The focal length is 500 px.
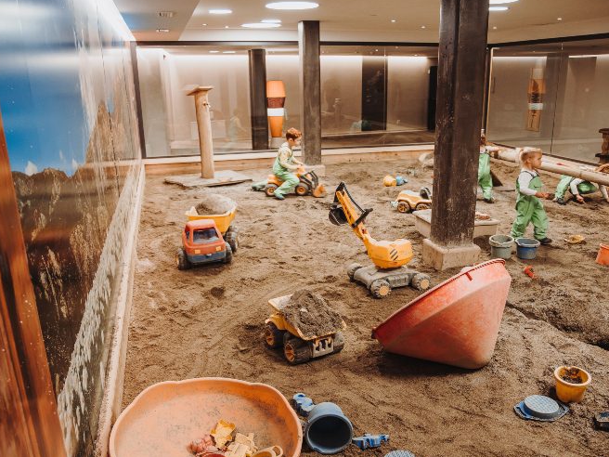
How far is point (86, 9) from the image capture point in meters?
3.99

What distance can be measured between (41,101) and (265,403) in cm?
189

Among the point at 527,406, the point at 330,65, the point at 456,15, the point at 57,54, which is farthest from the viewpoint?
the point at 330,65

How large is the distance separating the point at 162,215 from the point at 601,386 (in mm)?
7268

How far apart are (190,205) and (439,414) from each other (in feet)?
23.4

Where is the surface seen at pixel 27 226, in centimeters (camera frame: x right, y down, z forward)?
(-88, -1, 162)

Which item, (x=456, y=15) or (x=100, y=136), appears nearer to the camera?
(x=100, y=136)

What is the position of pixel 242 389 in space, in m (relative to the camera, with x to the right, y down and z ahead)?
(-0.35, 0.92, 2.90)

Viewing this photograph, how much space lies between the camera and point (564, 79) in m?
13.8

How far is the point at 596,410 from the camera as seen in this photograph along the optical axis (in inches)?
136

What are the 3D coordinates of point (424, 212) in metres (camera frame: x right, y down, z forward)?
(1.86, -0.25, 7.71)

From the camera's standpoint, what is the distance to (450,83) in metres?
5.71

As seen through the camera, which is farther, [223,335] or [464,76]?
[464,76]

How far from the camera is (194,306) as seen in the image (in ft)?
17.6

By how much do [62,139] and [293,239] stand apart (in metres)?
5.27

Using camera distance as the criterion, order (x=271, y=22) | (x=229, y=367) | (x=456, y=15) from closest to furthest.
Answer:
(x=229, y=367), (x=456, y=15), (x=271, y=22)

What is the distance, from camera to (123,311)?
4.51m

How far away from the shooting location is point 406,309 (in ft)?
12.3

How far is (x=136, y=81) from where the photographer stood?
43.9 feet

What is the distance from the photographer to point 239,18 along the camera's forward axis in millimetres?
10970

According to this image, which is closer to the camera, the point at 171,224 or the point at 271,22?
the point at 171,224

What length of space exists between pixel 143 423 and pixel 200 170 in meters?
10.6

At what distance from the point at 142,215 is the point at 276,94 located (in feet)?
22.6
